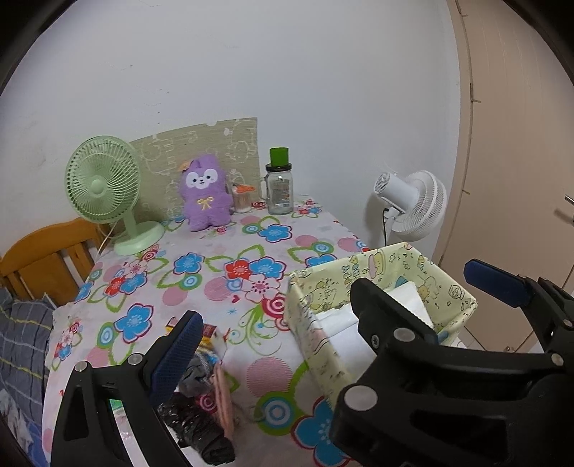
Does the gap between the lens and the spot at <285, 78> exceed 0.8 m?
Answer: No
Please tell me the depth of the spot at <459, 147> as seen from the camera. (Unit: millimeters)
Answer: 805
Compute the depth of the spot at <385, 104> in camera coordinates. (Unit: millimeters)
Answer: 663
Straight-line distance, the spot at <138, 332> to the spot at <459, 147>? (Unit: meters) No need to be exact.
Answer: 1.42
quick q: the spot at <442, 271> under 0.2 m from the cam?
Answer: No
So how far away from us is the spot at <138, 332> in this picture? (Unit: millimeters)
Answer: 284
